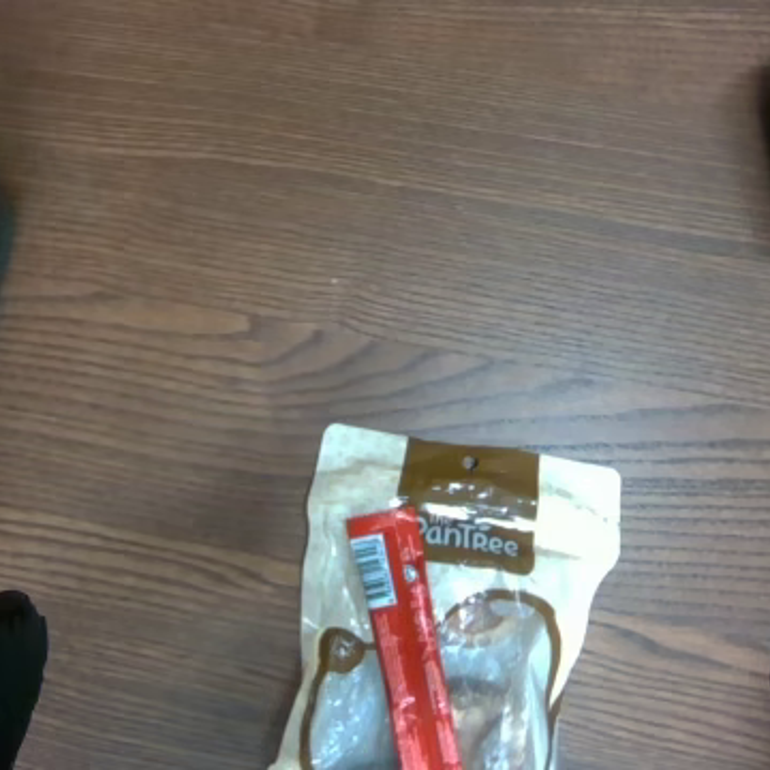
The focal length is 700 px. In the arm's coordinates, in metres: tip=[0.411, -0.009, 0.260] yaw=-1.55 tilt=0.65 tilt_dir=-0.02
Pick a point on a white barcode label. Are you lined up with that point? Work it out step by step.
White barcode label: pixel (366, 546)
Going straight down, the gripper lands at: (382, 557)
Offset right in the picture ≈ -0.008 m
Offset up in the picture ≈ 0.005 m
Picture right, in the arm's axes = (cos(yaw), sin(yaw)) = (cos(-1.55), sin(-1.55)) = (0.021, -1.000)
Picture up, in the arm's axes = (-sin(yaw), cos(yaw)) = (1.000, 0.021)
Move = offset right × picture right + offset up × picture up = -0.008 × (0.021, -1.000) + 0.005 × (1.000, 0.021) = (0.005, 0.008) m
New position = tip + move = (0.411, -0.009) + (0.005, 0.008) = (0.416, -0.001) m
Length of the move = √(0.005² + 0.008²) = 0.009 m
Lined up (within 0.02 m)? 0.009 < 0.02, so yes
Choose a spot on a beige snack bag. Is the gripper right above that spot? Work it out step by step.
Beige snack bag: pixel (518, 510)
Going straight down, the gripper lands at: (382, 557)
Offset right in the picture ≈ 0.067 m
Offset up in the picture ≈ 0.023 m
Picture right, in the arm's axes = (cos(yaw), sin(yaw)) = (cos(-1.55), sin(-1.55)) = (0.021, -1.000)
Picture up, in the arm's axes = (-sin(yaw), cos(yaw)) = (1.000, 0.021)
Move = offset right × picture right + offset up × picture up = 0.067 × (0.021, -1.000) + 0.023 × (1.000, 0.021) = (0.024, -0.067) m
New position = tip + move = (0.411, -0.009) + (0.024, -0.067) = (0.435, -0.076) m
Length of the move = √(0.024² + (-0.067)²) = 0.071 m
Lined up (within 0.02 m)? 0.071 ≥ 0.02, so no
